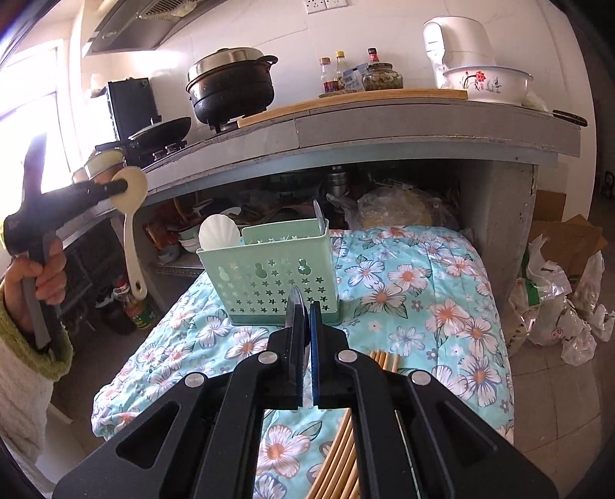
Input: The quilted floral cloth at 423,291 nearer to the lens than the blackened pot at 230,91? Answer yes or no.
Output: Yes
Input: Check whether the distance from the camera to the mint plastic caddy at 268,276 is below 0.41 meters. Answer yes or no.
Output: Yes
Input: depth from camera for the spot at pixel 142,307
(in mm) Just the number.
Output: 1005
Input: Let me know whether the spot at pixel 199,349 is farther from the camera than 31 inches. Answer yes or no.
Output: No
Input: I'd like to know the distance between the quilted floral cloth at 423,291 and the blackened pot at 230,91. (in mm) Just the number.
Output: 685
